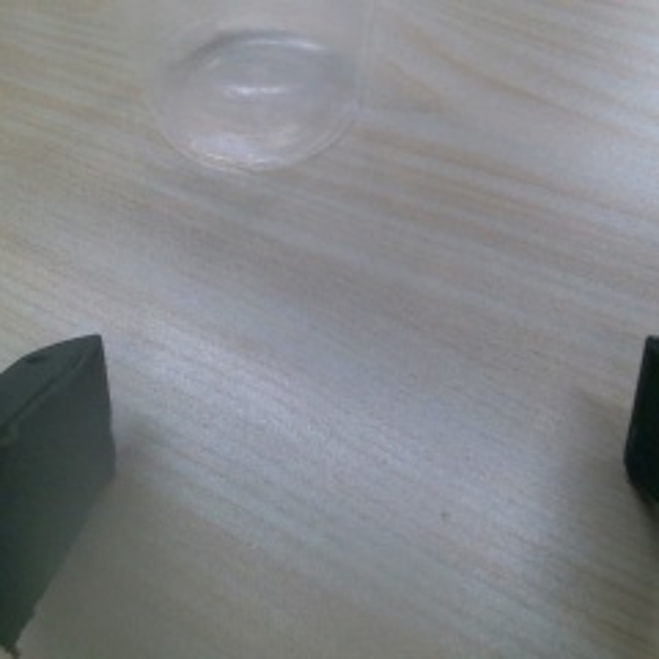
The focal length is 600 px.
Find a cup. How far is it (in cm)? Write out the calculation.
Pixel: (251, 89)
Endpoints: (146, 85), (358, 85)
Span in pixels = 358 − 146 = 212 px
True span ≈ 5.3 cm
Distance = focal length × true span / span in pixels = 600 × 5.3 / 212 = 15.0 cm
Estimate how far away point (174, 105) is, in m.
0.145
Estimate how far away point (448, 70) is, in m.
0.151
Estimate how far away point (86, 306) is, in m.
0.119
